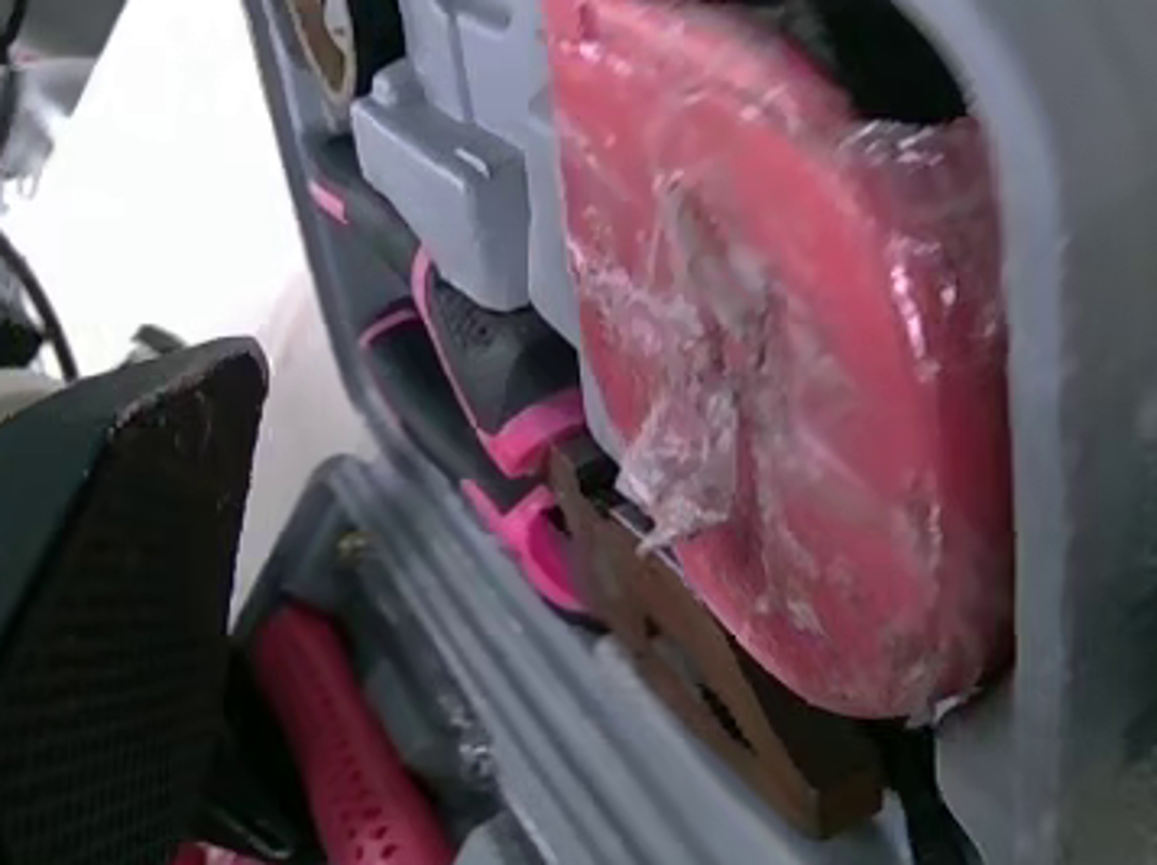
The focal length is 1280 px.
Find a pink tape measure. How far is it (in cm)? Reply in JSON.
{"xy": [792, 338], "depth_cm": 7.8}
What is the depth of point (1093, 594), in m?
0.072
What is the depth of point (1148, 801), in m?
0.082
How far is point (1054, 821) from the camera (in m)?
0.078
